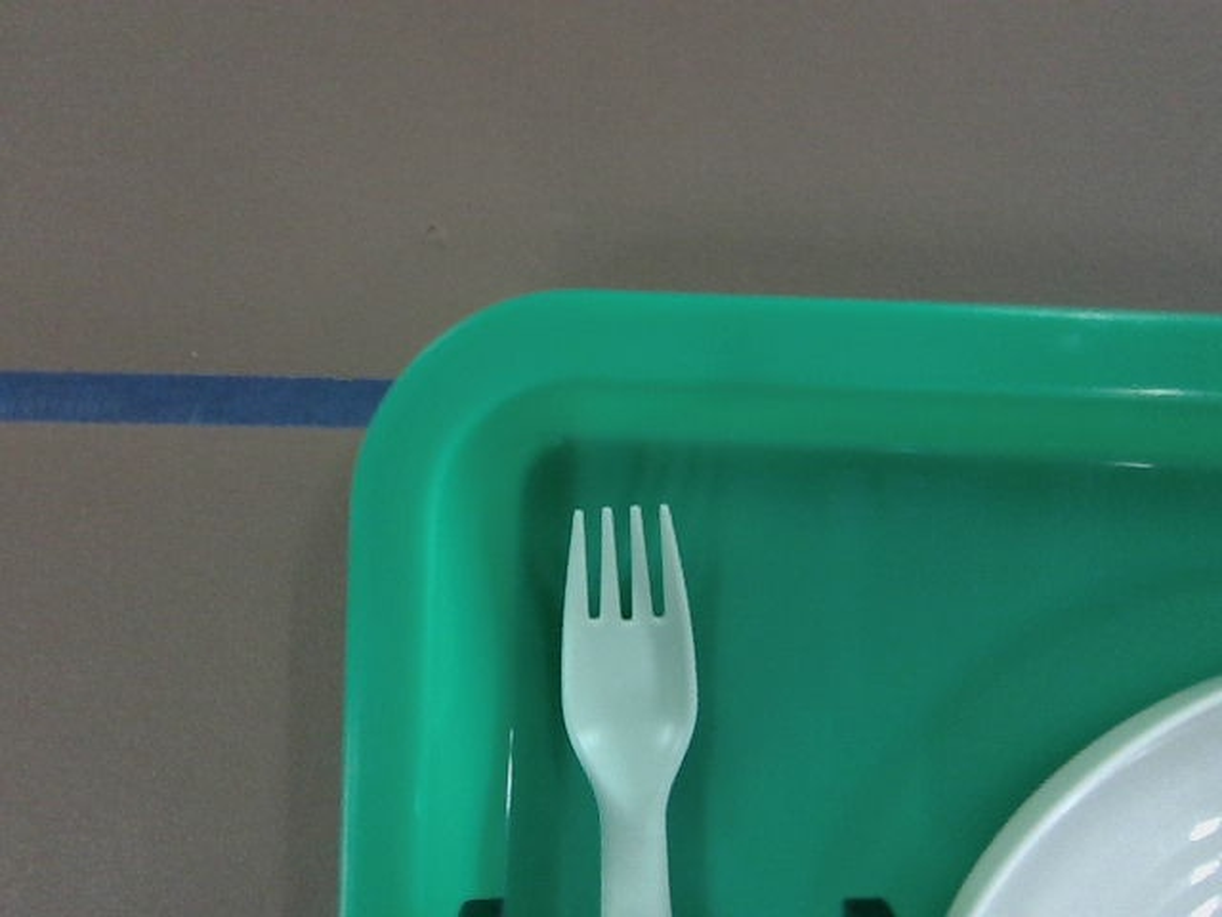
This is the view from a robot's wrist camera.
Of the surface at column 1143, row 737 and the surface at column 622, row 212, the surface at column 1143, row 737 is higher.
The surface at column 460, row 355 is 3.1 cm above the table.
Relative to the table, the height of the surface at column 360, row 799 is 3.0 cm.
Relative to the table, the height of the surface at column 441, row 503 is 2.8 cm.
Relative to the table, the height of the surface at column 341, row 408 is 0.0 cm.
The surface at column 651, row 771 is 2.1 cm above the table.
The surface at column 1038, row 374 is 2.8 cm above the table.
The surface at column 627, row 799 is 2.1 cm above the table.
